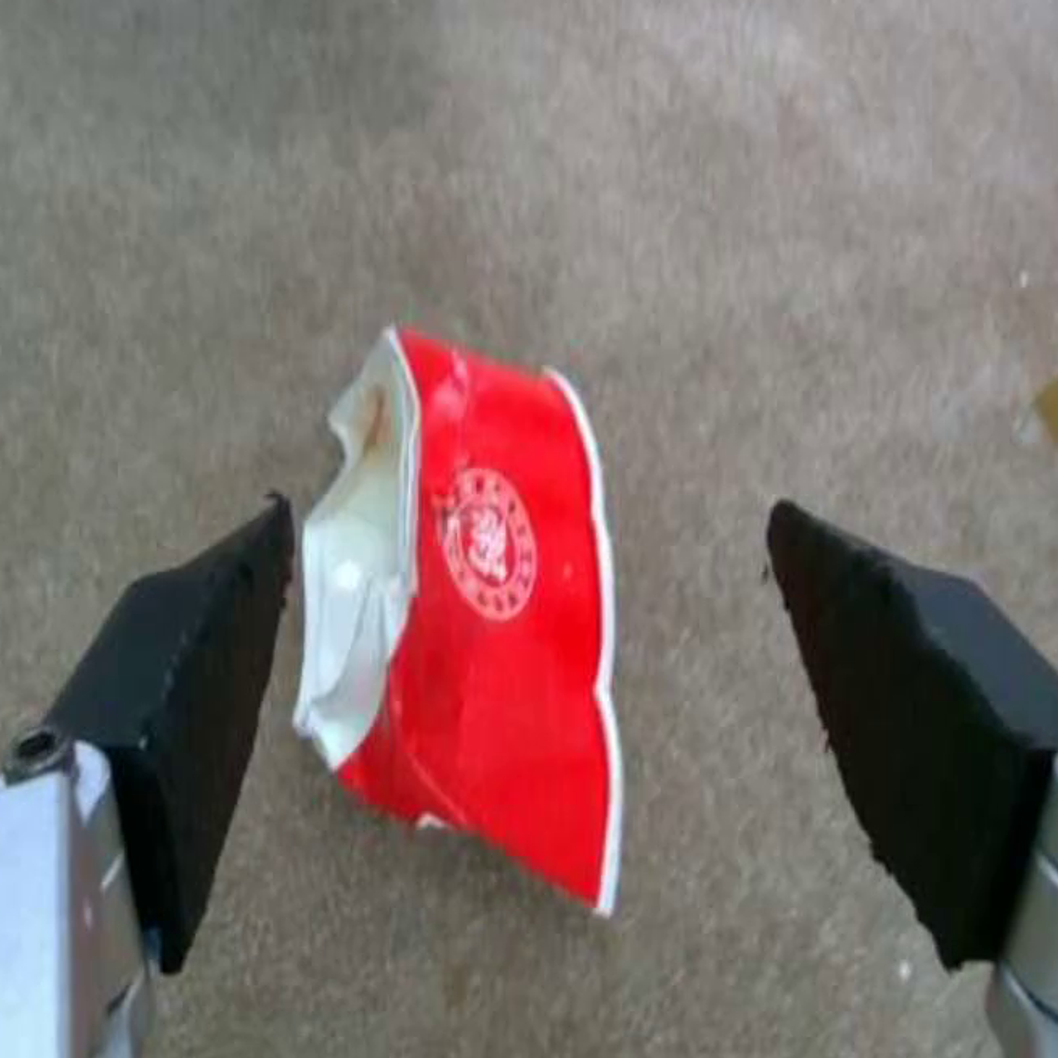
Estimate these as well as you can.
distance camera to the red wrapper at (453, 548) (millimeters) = 241
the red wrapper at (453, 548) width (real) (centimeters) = 10.1
